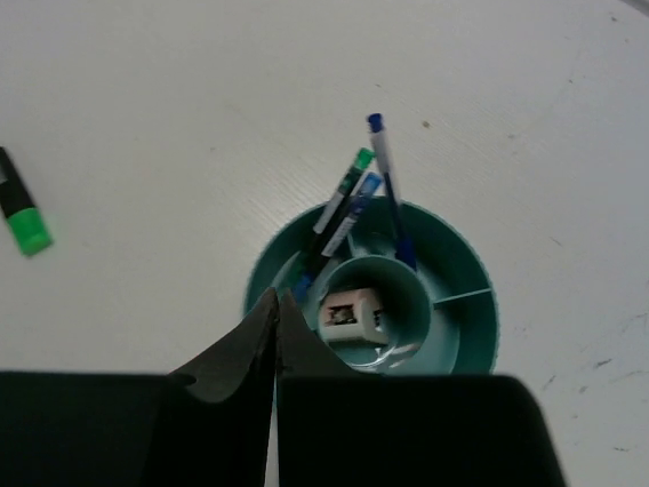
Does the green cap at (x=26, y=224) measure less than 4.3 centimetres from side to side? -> yes
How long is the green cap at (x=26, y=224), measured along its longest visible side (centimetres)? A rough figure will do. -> around 4 centimetres
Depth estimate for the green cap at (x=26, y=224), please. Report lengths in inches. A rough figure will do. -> Roughly 14 inches.
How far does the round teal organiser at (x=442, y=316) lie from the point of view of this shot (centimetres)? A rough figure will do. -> Close to 32 centimetres.
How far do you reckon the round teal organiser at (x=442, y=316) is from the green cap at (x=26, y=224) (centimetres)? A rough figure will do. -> Straight line: 34 centimetres.
